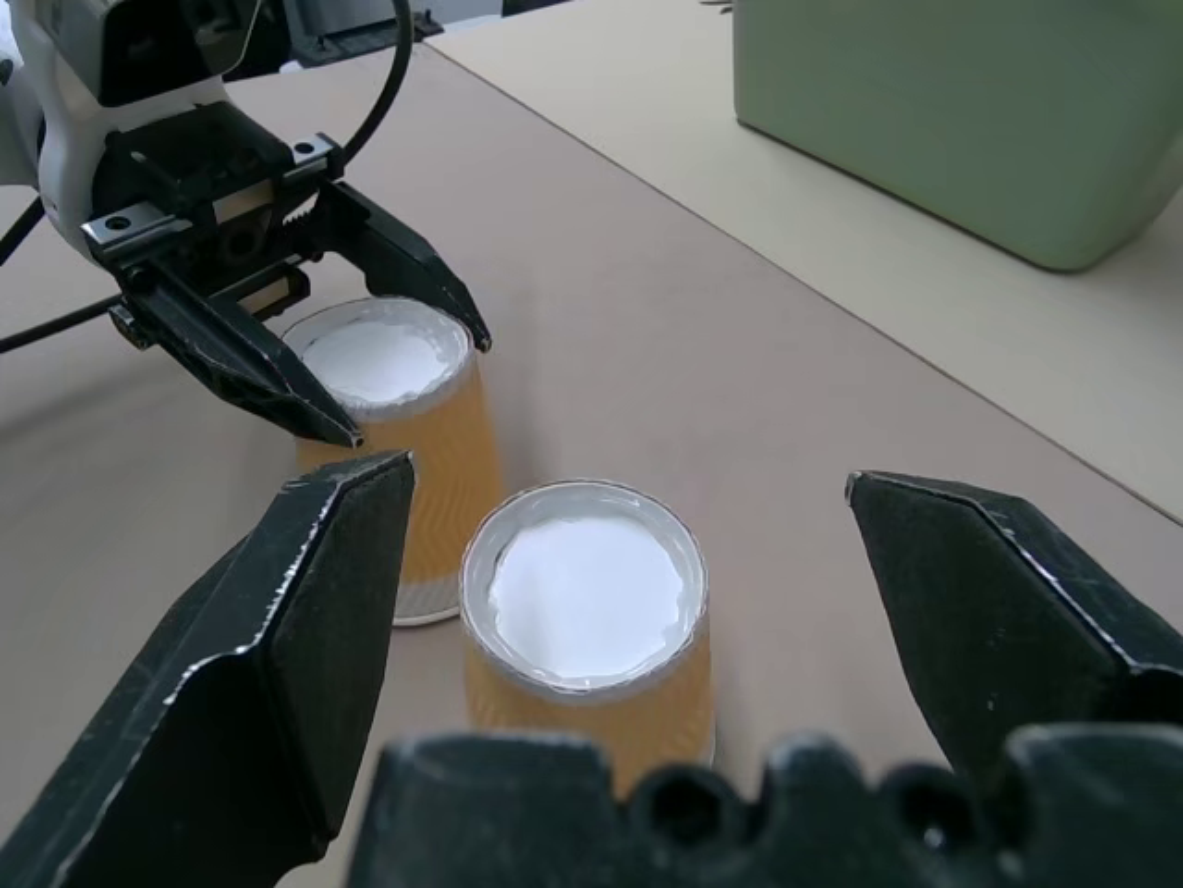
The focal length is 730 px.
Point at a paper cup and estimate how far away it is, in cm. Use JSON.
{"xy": [392, 359], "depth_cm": 20.2}
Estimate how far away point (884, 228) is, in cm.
39.5
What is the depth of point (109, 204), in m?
0.199
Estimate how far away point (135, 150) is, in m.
0.193
